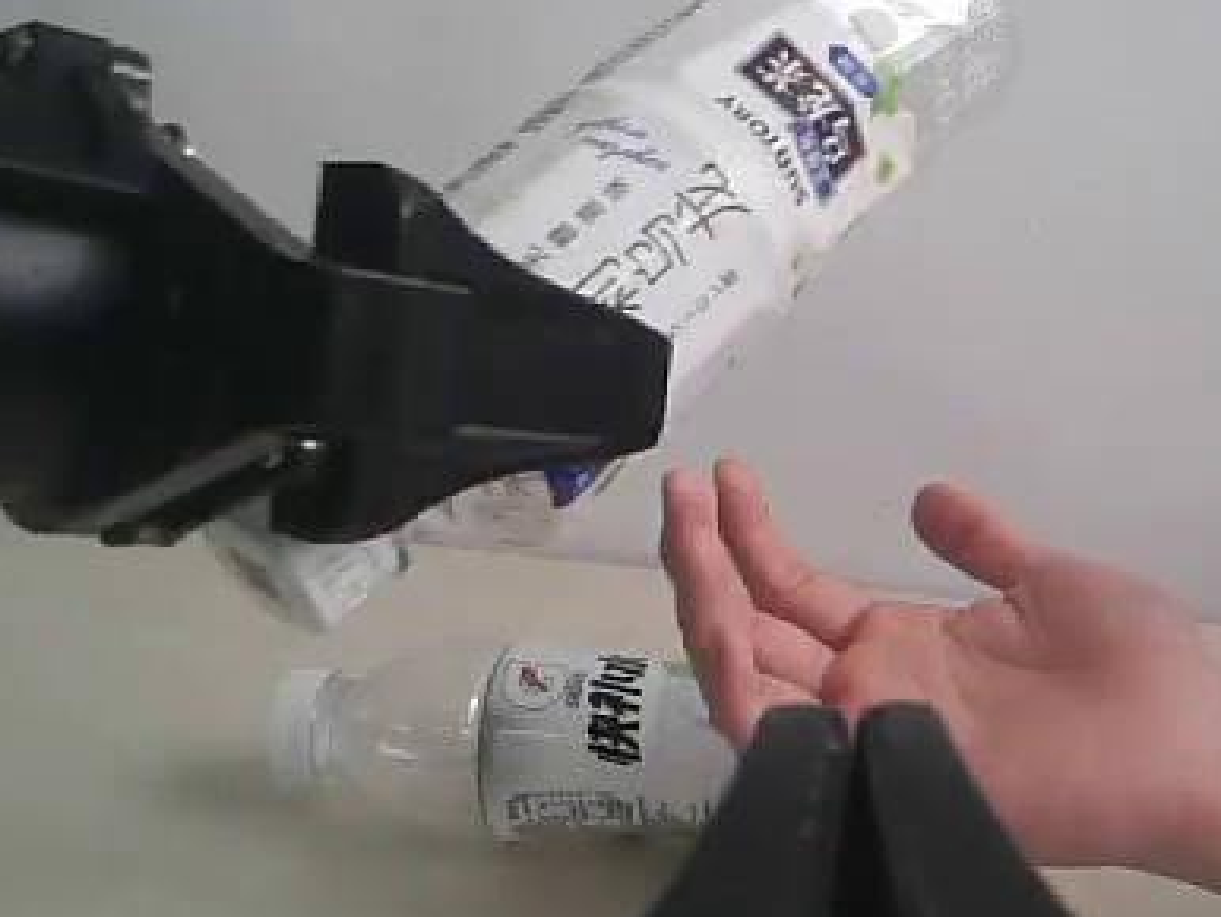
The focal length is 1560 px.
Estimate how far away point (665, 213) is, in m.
0.267
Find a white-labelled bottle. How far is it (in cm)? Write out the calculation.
Pixel: (526, 738)
Edge pixels: (496, 832), (507, 646)
Size in pixels = √((507 - 496)² + (832 - 646)²) = 186 px
Physical size ≈ 6.1 cm
Depth = focal length × physical size / size in pixels = 1560 × 6.1 / 186 = 51.2 cm
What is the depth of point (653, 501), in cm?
75.7
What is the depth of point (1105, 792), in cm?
33.7
